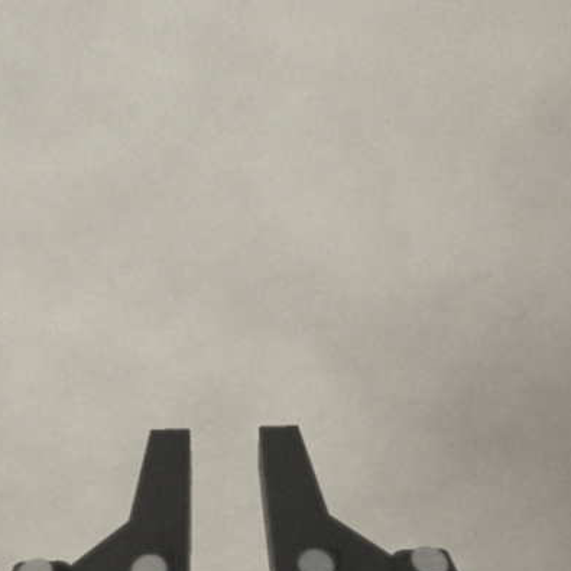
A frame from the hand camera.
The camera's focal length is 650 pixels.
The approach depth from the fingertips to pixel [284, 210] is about 131 millimeters.
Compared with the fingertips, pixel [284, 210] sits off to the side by 27 millimeters to the right.
